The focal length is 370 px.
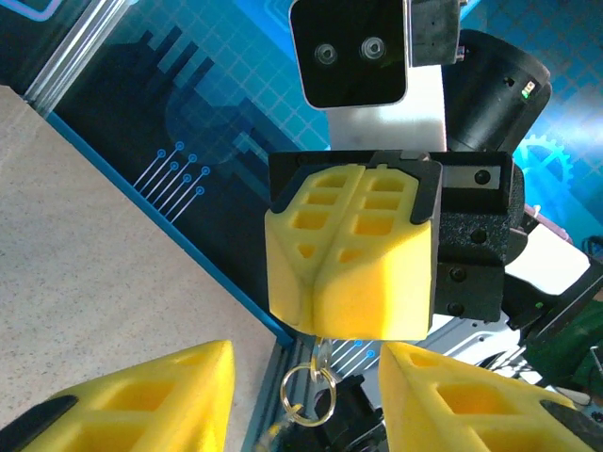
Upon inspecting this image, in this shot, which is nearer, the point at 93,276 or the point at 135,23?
the point at 93,276

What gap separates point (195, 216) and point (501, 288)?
2.293 ft

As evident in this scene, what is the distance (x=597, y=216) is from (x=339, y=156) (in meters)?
0.77

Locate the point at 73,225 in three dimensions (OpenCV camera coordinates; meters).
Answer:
(-0.330, 0.000, 0.527)

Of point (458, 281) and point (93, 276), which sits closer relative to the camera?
point (458, 281)

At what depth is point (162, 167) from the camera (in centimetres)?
76.2

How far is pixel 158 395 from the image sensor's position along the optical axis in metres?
0.07

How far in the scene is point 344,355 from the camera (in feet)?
2.57

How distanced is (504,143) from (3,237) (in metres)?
0.51

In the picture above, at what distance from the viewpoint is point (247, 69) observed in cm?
71.2

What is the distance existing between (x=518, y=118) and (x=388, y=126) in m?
0.10

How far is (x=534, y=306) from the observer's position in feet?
1.34

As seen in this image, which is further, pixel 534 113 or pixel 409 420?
pixel 534 113

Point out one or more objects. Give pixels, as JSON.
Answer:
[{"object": "key", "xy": [321, 353]}]

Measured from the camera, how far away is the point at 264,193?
29.49 inches

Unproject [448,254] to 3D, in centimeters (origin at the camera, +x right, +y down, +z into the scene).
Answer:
(6.0, 1.2, 15.0)

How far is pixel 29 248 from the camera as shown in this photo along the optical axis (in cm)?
43.6

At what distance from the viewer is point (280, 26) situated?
0.69 meters
